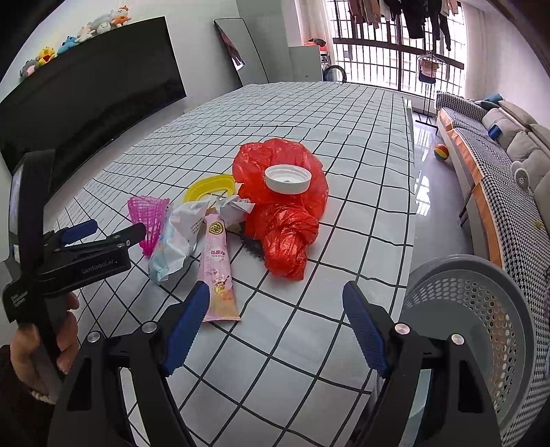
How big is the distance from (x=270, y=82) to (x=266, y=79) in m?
0.060

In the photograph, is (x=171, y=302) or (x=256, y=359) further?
(x=171, y=302)

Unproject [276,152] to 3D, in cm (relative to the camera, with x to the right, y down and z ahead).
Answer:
(0.1, -8.1, 19.7)

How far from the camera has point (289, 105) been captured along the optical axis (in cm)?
52.8

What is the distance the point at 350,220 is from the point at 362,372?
5.95 inches

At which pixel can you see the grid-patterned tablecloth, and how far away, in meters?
(309, 327), 0.151 meters

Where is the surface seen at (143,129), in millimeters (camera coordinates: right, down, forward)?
(-983, -777, 1194)

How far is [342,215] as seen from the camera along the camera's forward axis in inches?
8.75

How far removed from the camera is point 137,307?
17.9 cm

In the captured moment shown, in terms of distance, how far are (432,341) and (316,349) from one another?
0.093m

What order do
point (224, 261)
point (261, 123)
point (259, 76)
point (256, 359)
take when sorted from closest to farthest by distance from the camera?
1. point (256, 359)
2. point (224, 261)
3. point (261, 123)
4. point (259, 76)

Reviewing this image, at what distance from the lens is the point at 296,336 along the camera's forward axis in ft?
0.483

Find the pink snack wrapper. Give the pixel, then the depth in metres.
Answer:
(218,272), 0.172 metres

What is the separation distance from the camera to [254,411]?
0.112 meters

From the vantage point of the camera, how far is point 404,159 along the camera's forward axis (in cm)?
28.3

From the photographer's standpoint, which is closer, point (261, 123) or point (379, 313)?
point (379, 313)

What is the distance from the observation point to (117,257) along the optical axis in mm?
125

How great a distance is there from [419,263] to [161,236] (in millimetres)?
1157

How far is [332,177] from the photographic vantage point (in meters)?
0.268
